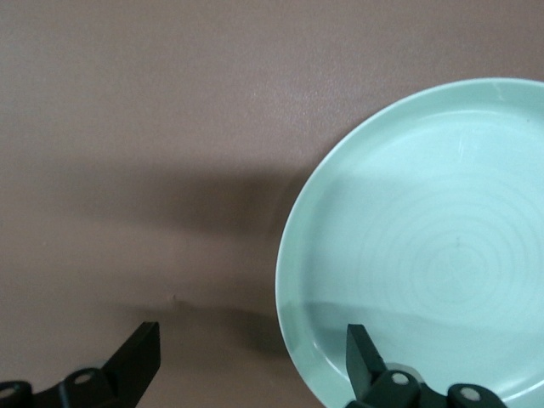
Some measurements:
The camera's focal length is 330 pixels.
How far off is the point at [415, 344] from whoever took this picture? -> About 17.1 cm from the camera.
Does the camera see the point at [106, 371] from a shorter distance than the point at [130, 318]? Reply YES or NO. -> YES
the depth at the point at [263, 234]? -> Close to 16.5 cm.
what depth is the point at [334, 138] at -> Its depth is about 15.6 cm.
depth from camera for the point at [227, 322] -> Around 17.4 cm.
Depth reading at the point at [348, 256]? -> Maybe 16.3 cm.
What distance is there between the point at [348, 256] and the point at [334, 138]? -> I'd say 5.8 cm.
